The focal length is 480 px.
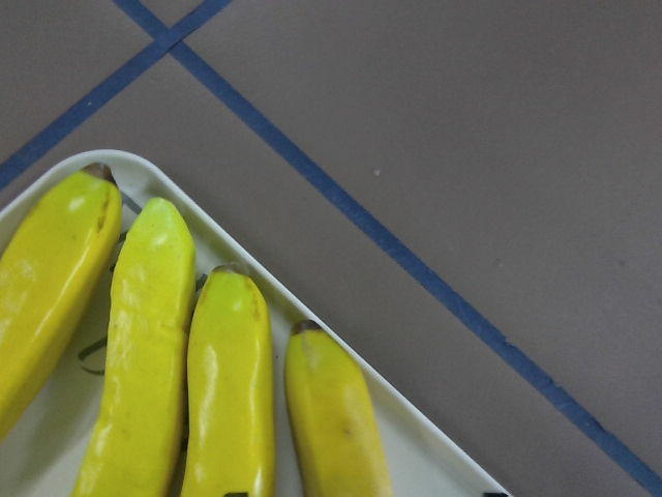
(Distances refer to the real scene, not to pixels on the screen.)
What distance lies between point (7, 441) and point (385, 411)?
0.538 ft

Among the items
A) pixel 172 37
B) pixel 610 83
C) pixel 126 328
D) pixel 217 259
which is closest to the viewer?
pixel 126 328

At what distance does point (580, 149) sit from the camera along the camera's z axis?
0.27m

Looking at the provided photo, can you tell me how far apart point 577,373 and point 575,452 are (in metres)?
0.04

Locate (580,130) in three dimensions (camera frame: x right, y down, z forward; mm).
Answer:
(141, -68, 272)

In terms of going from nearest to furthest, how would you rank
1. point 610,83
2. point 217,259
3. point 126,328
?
point 126,328 < point 217,259 < point 610,83

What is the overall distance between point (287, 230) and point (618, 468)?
7.94 inches

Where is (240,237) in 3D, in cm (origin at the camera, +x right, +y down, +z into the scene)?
(-4.5, -0.7, 23.5)

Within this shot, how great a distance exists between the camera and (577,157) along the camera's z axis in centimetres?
26.8

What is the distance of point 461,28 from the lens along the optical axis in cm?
27.5

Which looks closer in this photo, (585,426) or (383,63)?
(585,426)

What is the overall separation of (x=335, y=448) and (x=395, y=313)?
0.07 m

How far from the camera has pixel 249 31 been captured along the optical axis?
0.26 m

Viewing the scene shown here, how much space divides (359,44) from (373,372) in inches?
6.90

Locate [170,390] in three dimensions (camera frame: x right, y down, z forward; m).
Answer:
(-0.061, 0.053, 0.183)

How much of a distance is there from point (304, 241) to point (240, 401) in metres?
0.09

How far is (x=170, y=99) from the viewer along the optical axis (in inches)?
9.62

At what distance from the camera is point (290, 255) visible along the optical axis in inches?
9.31

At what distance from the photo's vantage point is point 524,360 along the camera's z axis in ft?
0.79

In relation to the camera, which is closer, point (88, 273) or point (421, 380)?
point (88, 273)

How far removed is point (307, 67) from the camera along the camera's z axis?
25.8 cm

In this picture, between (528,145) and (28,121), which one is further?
(528,145)

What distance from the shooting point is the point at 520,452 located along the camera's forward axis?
0.760 feet
